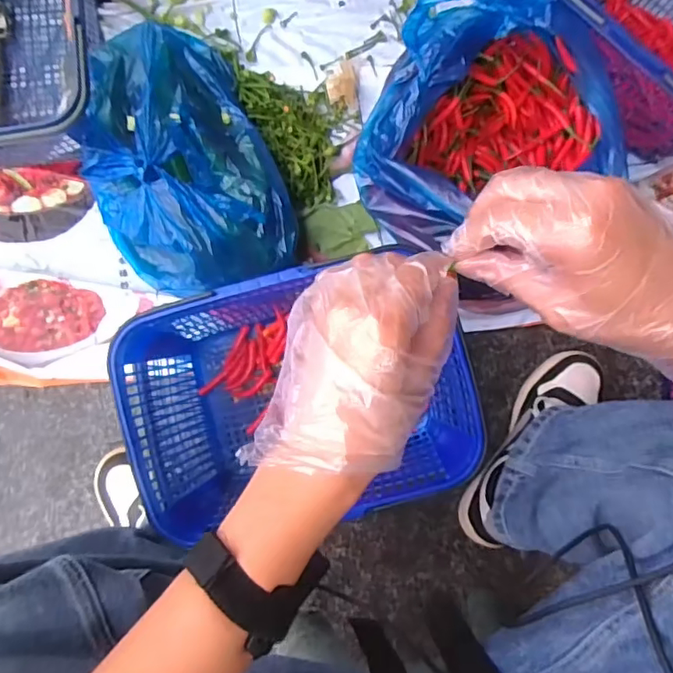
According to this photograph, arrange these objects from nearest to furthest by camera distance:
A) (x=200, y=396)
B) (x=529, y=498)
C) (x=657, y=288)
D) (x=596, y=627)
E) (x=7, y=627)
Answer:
(x=657, y=288)
(x=7, y=627)
(x=596, y=627)
(x=529, y=498)
(x=200, y=396)

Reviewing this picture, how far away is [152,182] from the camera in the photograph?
623 millimetres

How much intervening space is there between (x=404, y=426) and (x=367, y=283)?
8.1 cm

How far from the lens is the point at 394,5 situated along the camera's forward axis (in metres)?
0.81

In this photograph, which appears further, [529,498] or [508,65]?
[508,65]

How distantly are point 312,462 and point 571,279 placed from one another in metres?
0.16

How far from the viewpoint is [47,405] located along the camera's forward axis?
0.72m

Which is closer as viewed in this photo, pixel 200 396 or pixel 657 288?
pixel 657 288

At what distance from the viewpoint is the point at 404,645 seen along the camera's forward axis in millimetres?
726

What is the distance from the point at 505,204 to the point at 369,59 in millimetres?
590

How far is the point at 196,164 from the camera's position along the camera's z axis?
0.66 m

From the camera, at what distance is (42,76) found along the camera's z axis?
75.2 centimetres

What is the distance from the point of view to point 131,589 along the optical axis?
14.85 inches

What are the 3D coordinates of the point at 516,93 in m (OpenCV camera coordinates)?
(0.235, -0.317, 0.745)

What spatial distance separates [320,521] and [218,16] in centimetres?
74.5

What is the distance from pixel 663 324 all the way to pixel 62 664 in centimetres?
37.6

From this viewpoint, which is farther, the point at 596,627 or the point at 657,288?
the point at 596,627

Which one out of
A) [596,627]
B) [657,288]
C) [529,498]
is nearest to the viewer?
[657,288]

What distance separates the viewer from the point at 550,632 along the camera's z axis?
422mm

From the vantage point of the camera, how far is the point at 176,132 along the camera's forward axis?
635 mm

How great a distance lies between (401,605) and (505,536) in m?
0.19

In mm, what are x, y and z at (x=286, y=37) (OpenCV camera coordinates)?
(-70, -419, 789)

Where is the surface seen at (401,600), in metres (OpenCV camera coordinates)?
(0.083, 0.341, 0.736)
